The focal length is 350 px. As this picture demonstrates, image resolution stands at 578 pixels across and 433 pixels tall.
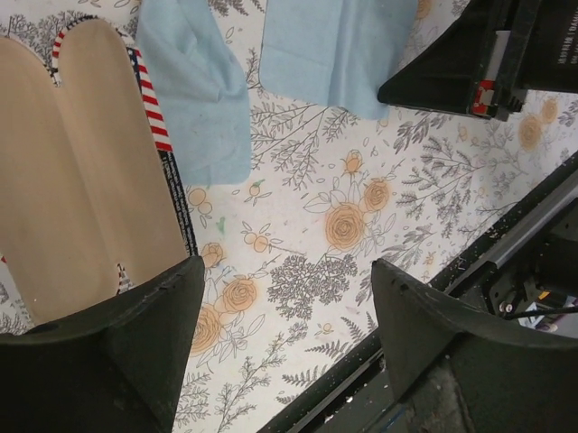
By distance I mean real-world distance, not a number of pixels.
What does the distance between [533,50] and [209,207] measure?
229mm

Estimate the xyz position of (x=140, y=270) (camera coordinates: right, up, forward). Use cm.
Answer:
(-9.4, -3.2, 22.1)

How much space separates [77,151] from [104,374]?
6.81 inches

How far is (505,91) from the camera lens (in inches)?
8.52

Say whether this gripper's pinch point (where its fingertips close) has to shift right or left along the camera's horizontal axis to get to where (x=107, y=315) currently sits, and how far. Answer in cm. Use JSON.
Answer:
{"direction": "left", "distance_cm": 4.1}

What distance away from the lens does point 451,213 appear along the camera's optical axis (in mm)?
359

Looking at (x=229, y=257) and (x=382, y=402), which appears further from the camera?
(x=382, y=402)

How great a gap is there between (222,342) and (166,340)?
0.180 m

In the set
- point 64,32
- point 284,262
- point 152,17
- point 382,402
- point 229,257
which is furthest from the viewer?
point 382,402

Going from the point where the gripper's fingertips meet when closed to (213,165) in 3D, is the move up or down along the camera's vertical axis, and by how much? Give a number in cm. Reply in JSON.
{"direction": "up", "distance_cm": 5.8}

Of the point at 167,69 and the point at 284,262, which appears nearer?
the point at 167,69

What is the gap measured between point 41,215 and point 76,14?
0.119m

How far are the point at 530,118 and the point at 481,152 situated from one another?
0.280 ft

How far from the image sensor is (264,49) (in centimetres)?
25.3

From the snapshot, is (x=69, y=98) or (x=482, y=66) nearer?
(x=69, y=98)

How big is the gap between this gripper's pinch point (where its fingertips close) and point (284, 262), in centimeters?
13.7

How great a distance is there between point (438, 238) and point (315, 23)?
231mm

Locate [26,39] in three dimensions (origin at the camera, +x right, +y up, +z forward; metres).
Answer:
(-0.148, 0.102, 0.196)

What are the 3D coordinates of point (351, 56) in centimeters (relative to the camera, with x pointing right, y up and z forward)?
(5.0, 13.3, 28.4)

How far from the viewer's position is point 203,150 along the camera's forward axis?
245 millimetres

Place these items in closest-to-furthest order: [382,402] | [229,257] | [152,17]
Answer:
1. [152,17]
2. [229,257]
3. [382,402]

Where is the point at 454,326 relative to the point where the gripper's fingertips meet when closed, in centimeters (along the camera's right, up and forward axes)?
(3.8, -0.4, -7.2)

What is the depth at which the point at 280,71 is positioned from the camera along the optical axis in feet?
0.856

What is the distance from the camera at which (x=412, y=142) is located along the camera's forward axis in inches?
12.74

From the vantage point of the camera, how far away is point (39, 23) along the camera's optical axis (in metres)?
0.197

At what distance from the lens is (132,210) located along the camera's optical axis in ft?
0.705

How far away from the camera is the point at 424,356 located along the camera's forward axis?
0.293 feet
